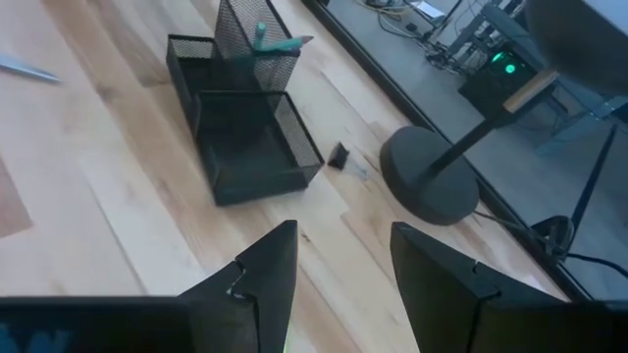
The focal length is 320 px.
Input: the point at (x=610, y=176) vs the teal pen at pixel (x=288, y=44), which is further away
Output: The point at (x=610, y=176).
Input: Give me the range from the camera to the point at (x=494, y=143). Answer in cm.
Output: About 243.9 centimeters.
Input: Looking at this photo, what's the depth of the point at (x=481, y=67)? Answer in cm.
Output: About 257.5 centimeters.
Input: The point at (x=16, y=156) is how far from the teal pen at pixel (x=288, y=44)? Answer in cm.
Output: About 24.8 centimeters.
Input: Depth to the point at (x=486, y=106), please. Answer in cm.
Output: About 260.4 centimeters.
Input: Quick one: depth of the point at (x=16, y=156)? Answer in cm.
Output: About 25.8 centimeters.
